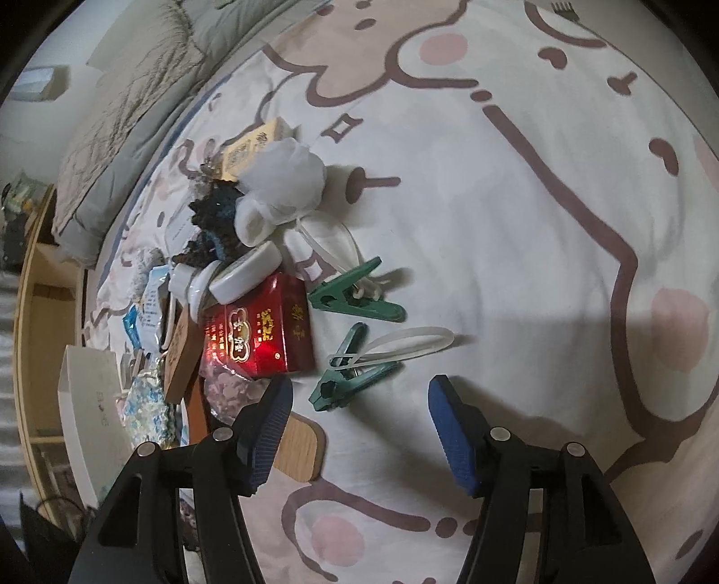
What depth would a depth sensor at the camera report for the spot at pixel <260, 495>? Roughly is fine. The depth is 168 millimeters.
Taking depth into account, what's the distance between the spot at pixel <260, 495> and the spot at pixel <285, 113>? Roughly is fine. It comes to 322 millimeters.
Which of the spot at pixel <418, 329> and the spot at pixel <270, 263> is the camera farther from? The spot at pixel <270, 263> is the farther one.
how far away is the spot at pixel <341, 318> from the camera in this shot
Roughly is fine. The camera is 151 millimeters from the spot at pixel <341, 318>.
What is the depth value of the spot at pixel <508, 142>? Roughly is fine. The depth is 112 millimeters.
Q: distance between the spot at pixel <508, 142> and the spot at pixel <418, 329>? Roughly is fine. Straight line: 112 millimeters.
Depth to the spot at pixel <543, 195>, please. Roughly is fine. Looks like 104 millimeters.
